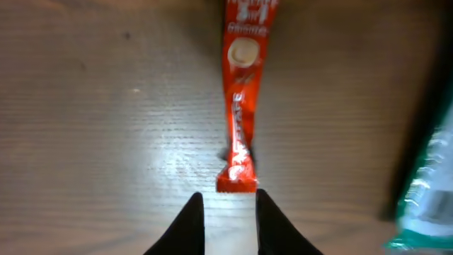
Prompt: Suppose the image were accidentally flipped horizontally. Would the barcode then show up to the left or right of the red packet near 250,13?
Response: Left

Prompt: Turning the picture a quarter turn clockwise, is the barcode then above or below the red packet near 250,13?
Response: Below

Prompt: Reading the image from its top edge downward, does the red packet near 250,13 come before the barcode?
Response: Yes

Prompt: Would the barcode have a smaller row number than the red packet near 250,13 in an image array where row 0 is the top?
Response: No

